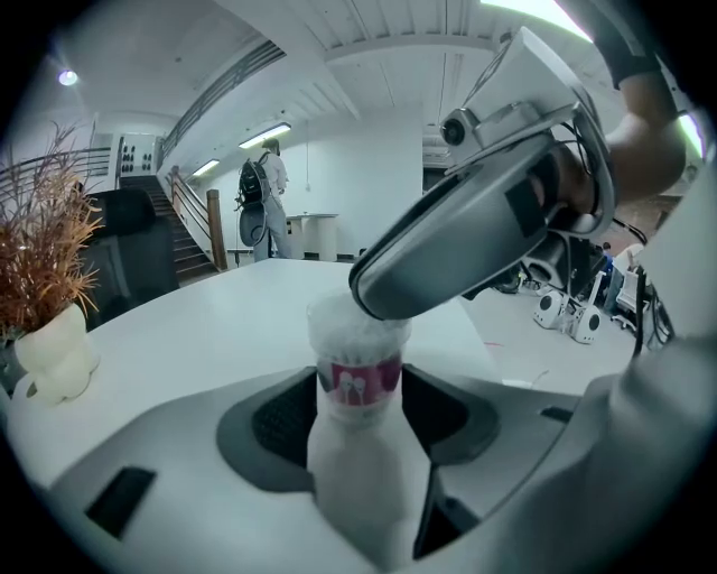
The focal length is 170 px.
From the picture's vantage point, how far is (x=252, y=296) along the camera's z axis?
0.936 feet

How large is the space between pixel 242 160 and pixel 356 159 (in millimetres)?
2716

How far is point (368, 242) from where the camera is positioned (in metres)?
2.677

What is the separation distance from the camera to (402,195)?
228.6 centimetres

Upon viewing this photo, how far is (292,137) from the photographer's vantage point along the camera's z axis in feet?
7.819

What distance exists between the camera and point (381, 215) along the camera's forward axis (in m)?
2.475

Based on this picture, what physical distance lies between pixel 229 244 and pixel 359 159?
376.0 centimetres

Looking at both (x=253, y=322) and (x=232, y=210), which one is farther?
(x=232, y=210)

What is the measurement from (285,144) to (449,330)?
12.695 ft

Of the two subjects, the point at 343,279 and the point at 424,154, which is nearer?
the point at 343,279

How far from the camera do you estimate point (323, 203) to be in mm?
2678

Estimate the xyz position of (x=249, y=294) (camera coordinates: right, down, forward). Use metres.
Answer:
(-0.214, 0.015, 0.292)

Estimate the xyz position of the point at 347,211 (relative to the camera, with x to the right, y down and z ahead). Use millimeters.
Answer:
(-197, -1222, 2602)

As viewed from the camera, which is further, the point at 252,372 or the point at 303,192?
the point at 303,192

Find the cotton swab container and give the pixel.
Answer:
(361,377)

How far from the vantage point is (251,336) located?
0.182 m

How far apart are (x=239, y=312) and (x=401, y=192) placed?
2.622m

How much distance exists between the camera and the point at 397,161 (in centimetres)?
213.2
